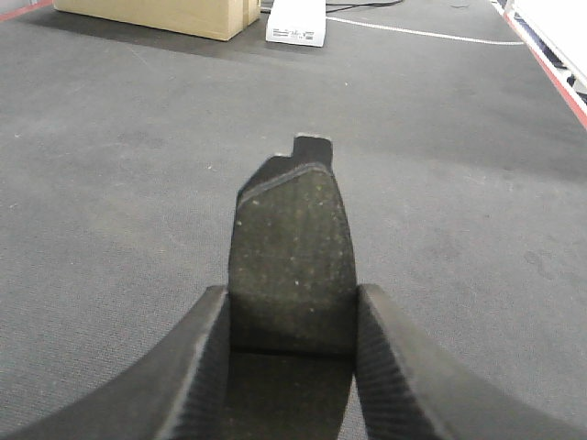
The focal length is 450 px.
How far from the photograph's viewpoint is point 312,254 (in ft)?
0.409

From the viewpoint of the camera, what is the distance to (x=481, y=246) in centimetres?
54.1

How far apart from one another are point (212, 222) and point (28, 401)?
0.815ft

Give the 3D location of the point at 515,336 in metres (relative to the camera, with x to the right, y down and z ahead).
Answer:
(0.212, 0.126, 0.435)

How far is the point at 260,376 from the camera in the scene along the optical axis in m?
0.126

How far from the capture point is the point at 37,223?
1.646ft

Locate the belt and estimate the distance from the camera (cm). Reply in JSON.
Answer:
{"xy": [459, 183], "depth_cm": 65.2}

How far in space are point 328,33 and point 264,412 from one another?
1.183 meters

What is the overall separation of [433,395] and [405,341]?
0.018 m

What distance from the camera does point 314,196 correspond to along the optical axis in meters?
0.127

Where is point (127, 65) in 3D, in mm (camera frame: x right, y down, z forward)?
(-324, -273, 892)

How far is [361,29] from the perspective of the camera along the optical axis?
125.5 centimetres

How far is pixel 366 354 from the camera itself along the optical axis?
105mm

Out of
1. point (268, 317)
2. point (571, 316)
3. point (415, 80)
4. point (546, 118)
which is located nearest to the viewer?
point (268, 317)

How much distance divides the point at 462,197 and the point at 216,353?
22.92 inches

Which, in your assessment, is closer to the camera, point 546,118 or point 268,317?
point 268,317

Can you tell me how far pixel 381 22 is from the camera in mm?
1333

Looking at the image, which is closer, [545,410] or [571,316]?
[545,410]
